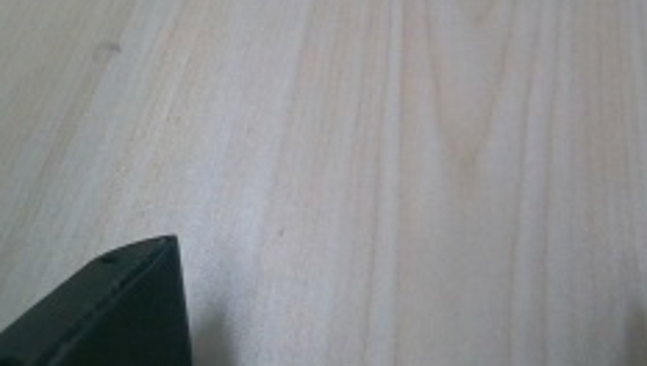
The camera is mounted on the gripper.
| viewer distance to the surface at 356,334 (cm) | 10.2 |
| the surface at 9,339 z-depth (cm) | 6.6 |
| the surface at 609,120 z distance from camera (cm) | 12.2 |
| more distant of the surface at 587,361 / the surface at 129,225 | surface at 129,225 |
| the surface at 481,311 distance from lens (cm) | 10.2 |
| sensor-to-surface at 506,359 distance (cm) | 9.7 |
